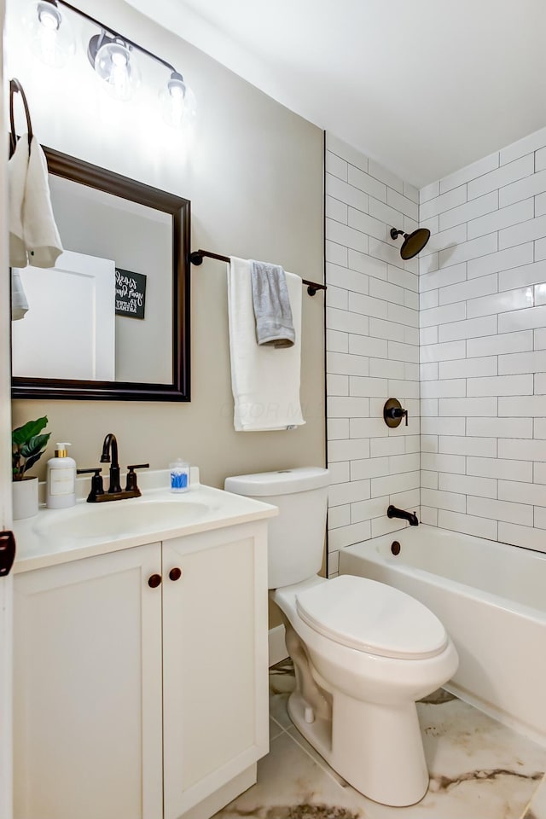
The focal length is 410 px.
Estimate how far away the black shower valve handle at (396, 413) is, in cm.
234.6
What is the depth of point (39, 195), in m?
1.103
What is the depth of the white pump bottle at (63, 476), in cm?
118.3
